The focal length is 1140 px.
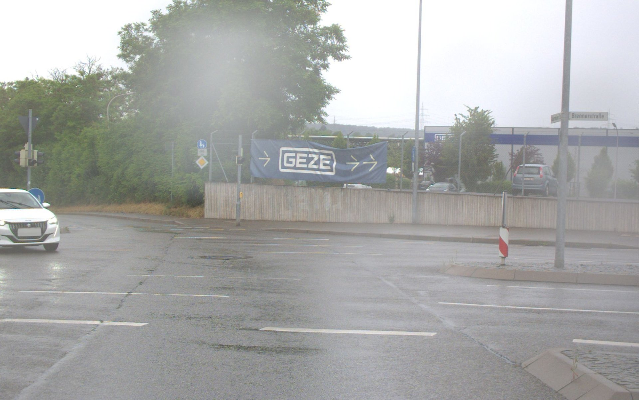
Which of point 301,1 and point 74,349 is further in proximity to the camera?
point 301,1

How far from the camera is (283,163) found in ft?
146

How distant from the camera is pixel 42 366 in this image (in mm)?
9500

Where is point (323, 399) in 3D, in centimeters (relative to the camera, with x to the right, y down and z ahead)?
(5, 142, 801)

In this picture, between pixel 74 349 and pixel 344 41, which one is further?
pixel 344 41

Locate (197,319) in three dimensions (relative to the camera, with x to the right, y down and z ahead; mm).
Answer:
(-1311, 1349, 12517)

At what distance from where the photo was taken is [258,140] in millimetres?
49752

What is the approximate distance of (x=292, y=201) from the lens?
144 feet

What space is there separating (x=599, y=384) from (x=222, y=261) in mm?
14583

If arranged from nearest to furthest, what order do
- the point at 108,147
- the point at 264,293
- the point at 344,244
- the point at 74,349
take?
the point at 74,349 < the point at 264,293 < the point at 344,244 < the point at 108,147

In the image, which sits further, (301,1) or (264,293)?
(301,1)

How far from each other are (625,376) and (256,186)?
37387 mm

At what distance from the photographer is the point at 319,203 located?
1694 inches

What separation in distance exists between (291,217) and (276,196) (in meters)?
1.16

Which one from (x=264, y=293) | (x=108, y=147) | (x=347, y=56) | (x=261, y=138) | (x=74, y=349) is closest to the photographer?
(x=74, y=349)

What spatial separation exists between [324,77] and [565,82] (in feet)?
109

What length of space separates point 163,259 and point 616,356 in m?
14.1

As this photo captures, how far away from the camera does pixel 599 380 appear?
27.0 feet

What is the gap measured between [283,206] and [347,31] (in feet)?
33.2

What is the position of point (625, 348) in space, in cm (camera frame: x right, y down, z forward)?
(293, 144, 1087)

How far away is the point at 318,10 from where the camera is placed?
52.1m

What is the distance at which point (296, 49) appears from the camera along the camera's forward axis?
48264mm

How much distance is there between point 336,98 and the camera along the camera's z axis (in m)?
49.1
